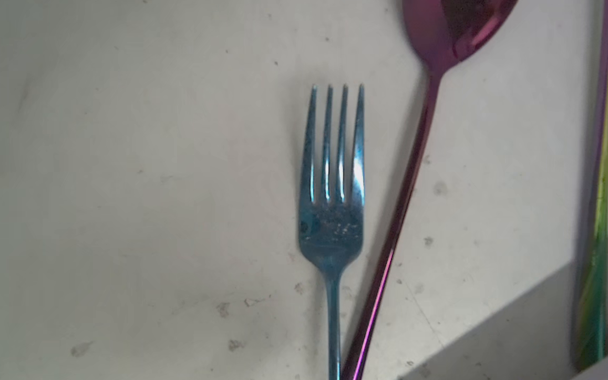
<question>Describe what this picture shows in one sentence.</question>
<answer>A shiny blue fork and a metallic purple-pink spoon lie on a scuffed pale surface, with part of a multicoloured shiny object at the right edge.</answer>
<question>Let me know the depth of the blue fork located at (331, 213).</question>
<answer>12.9 cm from the camera.</answer>
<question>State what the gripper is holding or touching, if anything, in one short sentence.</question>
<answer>The gripper isn't seen holding or touching anything.</answer>
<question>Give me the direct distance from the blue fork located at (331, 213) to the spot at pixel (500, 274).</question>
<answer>Close to 6.4 cm.</answer>
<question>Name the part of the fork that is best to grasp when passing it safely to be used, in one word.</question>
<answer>Handle</answer>
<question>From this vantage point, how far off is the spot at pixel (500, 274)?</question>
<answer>13.6 cm.</answer>
